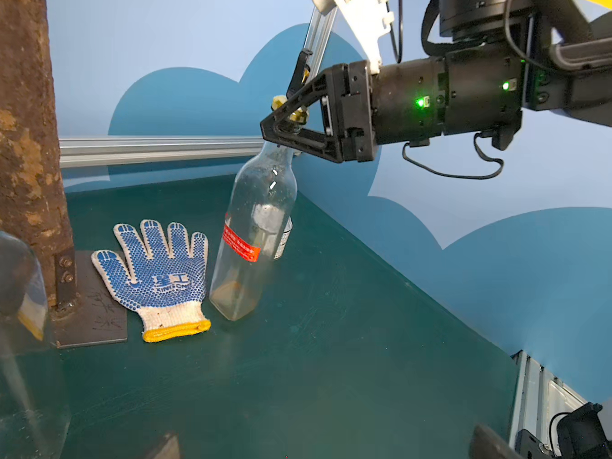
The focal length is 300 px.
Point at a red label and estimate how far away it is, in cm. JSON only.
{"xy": [245, 251], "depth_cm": 34.8}
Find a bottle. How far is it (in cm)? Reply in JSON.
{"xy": [263, 192], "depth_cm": 31.8}
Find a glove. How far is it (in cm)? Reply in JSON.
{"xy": [160, 288], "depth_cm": 38.6}
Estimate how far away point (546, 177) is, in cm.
52.1
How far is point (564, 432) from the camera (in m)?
0.361
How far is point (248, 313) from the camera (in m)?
0.426
